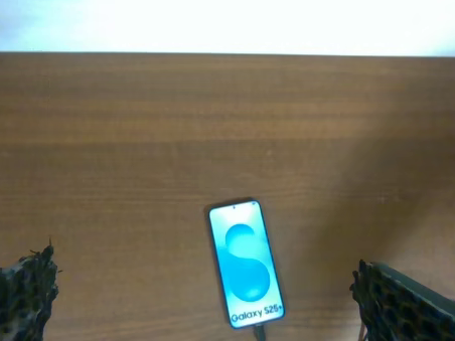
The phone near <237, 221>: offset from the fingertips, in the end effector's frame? 0.035 m right, 0.206 m down and 0.303 m forward
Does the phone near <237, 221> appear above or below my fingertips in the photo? above
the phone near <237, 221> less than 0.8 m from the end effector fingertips yep
